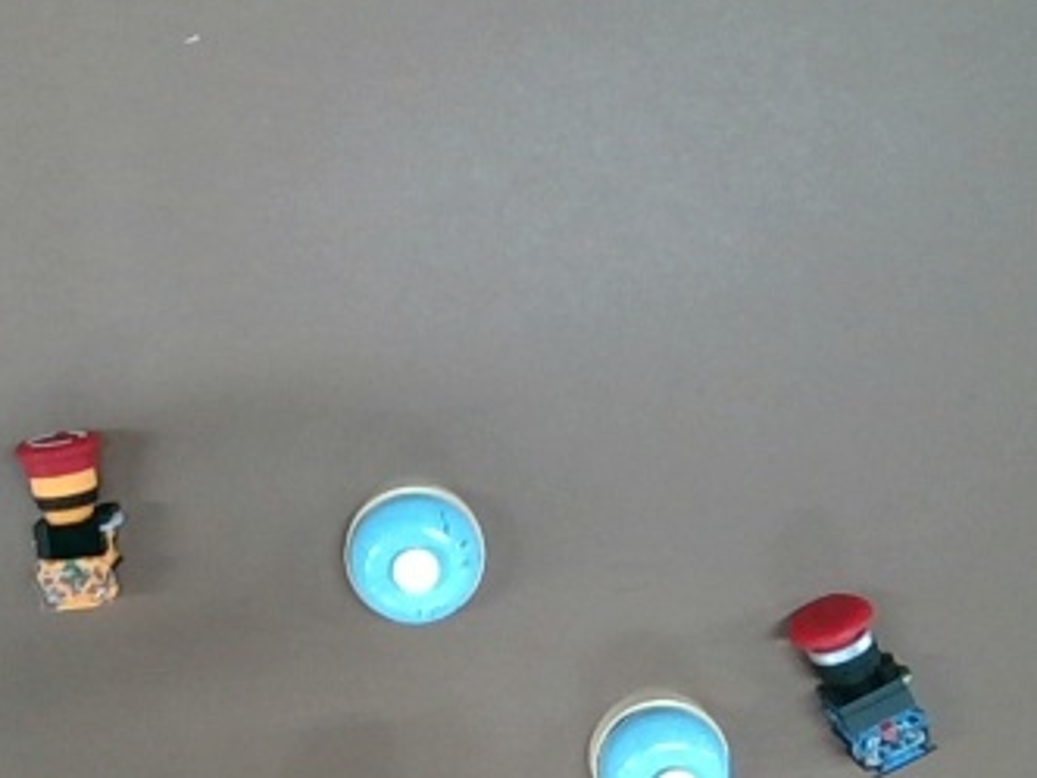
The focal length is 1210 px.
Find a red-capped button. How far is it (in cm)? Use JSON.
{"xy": [826, 623], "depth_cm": 54.3}
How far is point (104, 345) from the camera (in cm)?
55.1
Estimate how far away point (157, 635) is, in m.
0.58
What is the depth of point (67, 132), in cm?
53.4
